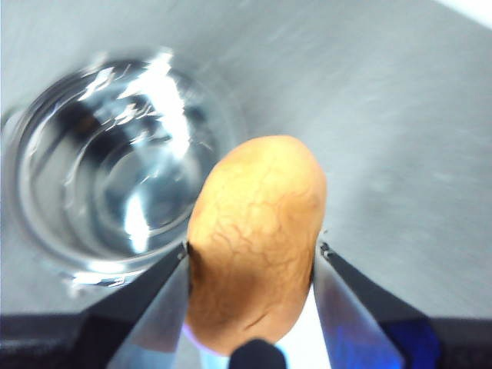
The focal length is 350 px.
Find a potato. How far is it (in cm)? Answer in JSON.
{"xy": [257, 219], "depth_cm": 11.2}
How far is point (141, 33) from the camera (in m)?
0.57
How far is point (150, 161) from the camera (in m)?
0.48
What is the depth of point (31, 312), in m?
0.43
